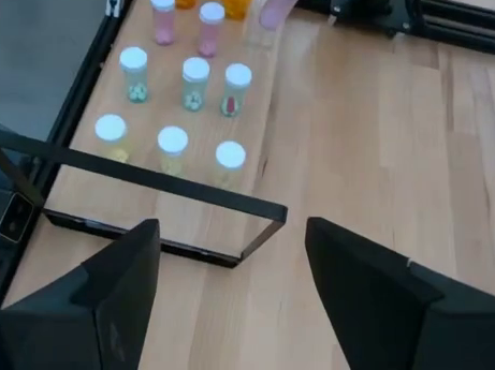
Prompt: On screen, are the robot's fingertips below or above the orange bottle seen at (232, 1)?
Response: below

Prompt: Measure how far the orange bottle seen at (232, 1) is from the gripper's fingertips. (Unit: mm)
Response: around 407 millimeters

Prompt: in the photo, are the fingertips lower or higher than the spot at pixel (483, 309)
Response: higher

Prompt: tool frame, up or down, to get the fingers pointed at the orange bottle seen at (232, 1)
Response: up

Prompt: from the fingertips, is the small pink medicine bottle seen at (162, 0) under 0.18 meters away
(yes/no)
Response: no

